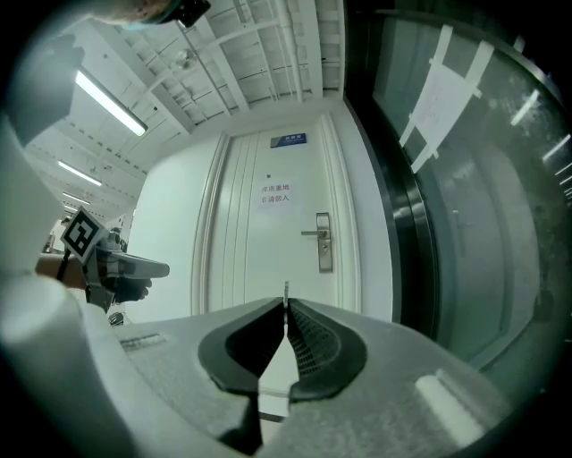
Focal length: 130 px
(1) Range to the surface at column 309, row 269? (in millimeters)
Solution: The depth is 709 millimeters.
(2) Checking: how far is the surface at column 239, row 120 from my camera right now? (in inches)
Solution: 46.2 inches or so.
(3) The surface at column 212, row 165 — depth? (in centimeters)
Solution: The surface at column 212, row 165 sits about 100.5 centimeters away.
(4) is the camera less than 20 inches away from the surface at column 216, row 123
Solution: No.
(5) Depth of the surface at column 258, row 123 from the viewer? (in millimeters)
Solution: Roughly 1081 millimeters from the viewpoint.
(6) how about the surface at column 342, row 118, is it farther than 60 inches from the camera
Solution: No.
